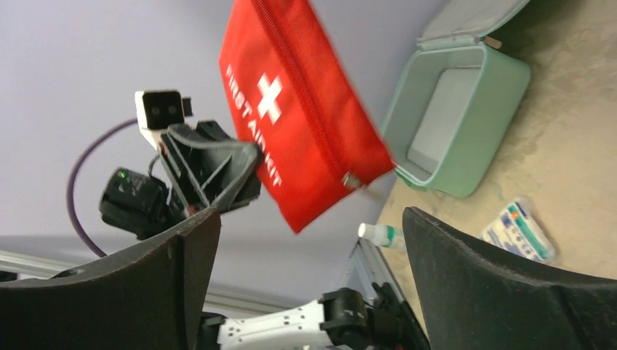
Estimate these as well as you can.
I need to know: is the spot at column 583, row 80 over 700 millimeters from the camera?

no

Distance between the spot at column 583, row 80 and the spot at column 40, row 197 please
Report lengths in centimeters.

roughly 101.5 centimeters

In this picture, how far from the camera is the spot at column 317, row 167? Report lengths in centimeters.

roughly 20.3 centimeters

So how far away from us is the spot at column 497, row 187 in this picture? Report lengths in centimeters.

roughly 45.4 centimeters

